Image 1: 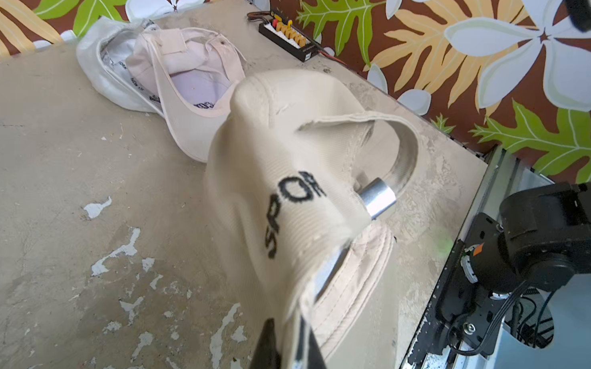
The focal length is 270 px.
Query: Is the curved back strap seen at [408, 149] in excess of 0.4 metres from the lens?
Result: no
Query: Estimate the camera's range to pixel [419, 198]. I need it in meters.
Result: ~0.448 metres
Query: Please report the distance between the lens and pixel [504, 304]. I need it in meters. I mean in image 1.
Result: ~0.348 metres
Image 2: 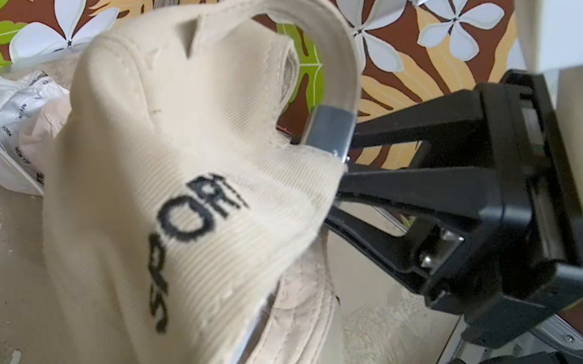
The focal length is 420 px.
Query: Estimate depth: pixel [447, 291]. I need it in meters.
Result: ~0.200 metres
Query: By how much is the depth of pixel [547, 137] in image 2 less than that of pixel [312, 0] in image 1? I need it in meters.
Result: 0.476 metres
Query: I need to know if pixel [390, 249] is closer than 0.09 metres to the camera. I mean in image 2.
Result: no
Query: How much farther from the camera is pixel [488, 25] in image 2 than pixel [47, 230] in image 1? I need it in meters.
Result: 0.310 metres
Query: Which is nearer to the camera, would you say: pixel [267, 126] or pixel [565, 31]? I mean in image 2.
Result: pixel [565, 31]
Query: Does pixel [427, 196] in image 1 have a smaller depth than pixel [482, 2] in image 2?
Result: yes
